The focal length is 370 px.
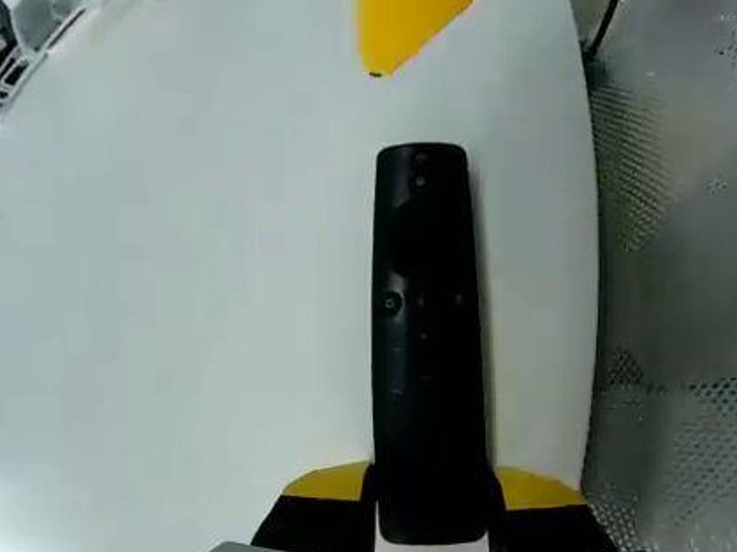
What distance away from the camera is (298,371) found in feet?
0.46

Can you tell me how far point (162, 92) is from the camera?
225 millimetres

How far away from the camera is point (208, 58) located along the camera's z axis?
0.22 m

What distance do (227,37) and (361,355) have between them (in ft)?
0.83

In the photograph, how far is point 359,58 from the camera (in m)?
0.19

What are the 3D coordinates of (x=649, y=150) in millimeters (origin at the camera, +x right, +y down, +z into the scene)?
(128, -61, 130)

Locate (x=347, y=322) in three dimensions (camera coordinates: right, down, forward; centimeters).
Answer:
(-0.8, 1.8, 14.2)

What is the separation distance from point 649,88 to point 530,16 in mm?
98

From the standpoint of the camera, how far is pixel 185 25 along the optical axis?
25.9 centimetres

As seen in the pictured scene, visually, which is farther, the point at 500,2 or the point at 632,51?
the point at 500,2

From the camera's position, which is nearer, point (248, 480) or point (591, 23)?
point (248, 480)

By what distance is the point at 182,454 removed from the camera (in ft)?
0.46

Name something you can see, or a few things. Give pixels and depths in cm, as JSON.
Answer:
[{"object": "long black remote control", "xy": [424, 331], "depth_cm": 11.3}, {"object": "white table", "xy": [173, 217], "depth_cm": 18.0}]

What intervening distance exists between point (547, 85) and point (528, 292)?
0.376 feet

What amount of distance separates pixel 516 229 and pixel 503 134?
0.05 metres

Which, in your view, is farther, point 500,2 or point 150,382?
point 500,2

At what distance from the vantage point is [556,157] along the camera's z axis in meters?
0.15

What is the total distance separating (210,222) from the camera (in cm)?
17.2
